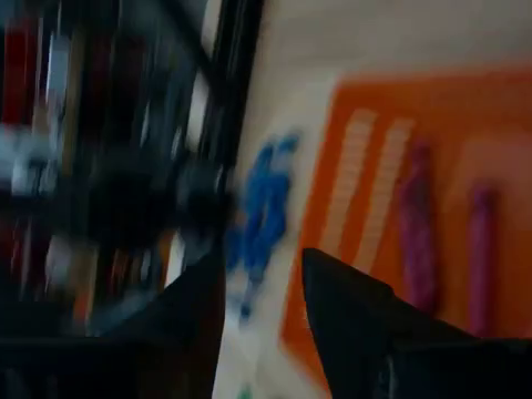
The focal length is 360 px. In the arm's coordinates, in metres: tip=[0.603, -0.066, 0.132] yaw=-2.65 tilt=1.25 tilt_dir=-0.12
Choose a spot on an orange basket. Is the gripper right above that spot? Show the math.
Orange basket: pixel (499, 121)
Going straight down, the gripper lands at: (510, 269)
Error right in the image ≈ 0.014 m, ignoring height (the point only appears left of the landing spot because of the viewpoint)
Error up in the image ≈ 0.060 m
Image right, in the arm's axes = (cos(yaw), sin(yaw)) = (cos(-2.65), sin(-2.65)) = (-0.882, -0.472)
Image up, in the arm's axes = (-sin(yaw), cos(yaw)) = (0.472, -0.882)
Move = error right · image right + error up · image up = 0.014 · (-0.882, -0.472) + 0.060 · (0.472, -0.882) = (0.016, -0.060) m
Target = tip + move = (0.603, -0.066) + (0.016, -0.060) = (0.619, -0.126) m
Distance to move = √(0.016² + (-0.060)²) = 0.062 m
Lined up (within 0.02 m)? 0.062 ≥ 0.02, so no
